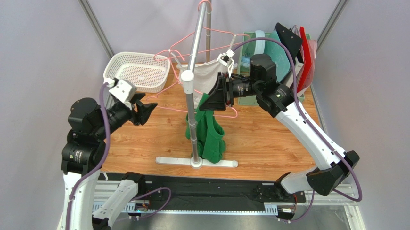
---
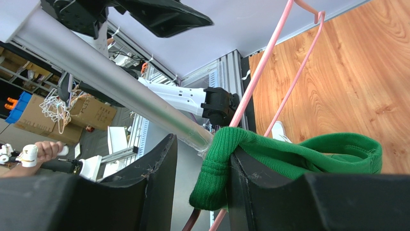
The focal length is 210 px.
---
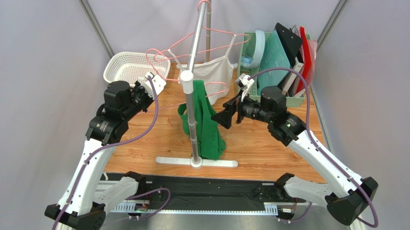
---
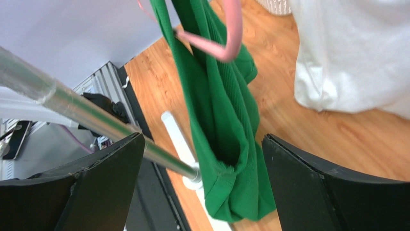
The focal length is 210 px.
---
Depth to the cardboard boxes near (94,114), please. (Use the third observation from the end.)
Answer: I'd estimate 114.5 inches.
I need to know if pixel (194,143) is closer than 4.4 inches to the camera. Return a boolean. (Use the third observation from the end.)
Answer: false
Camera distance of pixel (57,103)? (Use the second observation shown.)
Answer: Pixel (57,103) sits about 117.7 inches away.
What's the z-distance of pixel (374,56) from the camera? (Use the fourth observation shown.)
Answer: Its depth is about 11.5 inches.
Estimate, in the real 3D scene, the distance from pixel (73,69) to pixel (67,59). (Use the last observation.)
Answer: Looks like 1.6 inches.
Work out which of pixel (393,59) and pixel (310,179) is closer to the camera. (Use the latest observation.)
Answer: Pixel (310,179).
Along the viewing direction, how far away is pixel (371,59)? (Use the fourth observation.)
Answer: It's roughly 11.7 inches from the lens.
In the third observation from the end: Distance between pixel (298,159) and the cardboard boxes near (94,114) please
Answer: approx 125.3 inches
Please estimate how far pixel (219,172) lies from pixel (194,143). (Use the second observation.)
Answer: Around 3.3 inches, point to point.
